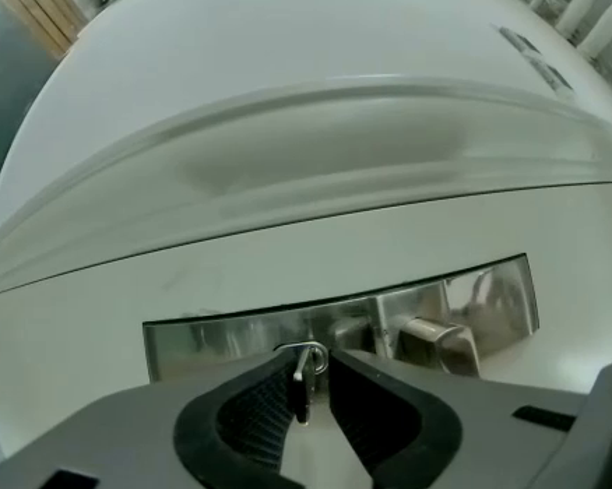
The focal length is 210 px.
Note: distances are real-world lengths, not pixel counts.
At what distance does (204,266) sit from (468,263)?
0.196m

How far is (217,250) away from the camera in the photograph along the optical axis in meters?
0.147

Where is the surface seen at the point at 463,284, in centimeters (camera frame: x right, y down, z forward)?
(11.3, 2.9, 12.9)

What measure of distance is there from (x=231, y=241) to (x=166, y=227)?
2.27 inches

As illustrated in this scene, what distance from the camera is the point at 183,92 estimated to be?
159 mm

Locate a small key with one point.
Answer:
(303, 386)

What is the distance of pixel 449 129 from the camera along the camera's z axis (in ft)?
0.476

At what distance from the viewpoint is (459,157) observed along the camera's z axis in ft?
0.483

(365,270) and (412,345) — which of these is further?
(365,270)

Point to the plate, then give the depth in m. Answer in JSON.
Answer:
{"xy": [231, 334], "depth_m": 0.131}

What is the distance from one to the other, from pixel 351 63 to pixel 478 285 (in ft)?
0.702

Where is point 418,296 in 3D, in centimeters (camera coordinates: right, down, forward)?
(7.5, 3.5, 12.9)

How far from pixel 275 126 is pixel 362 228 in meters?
0.100

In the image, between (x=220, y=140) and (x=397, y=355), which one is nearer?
(x=397, y=355)

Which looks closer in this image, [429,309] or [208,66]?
[429,309]

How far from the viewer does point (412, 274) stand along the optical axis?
13.5 cm

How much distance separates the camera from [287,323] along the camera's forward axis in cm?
13.0

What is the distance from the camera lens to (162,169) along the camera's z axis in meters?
0.149

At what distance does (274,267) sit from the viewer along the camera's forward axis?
14.3 centimetres
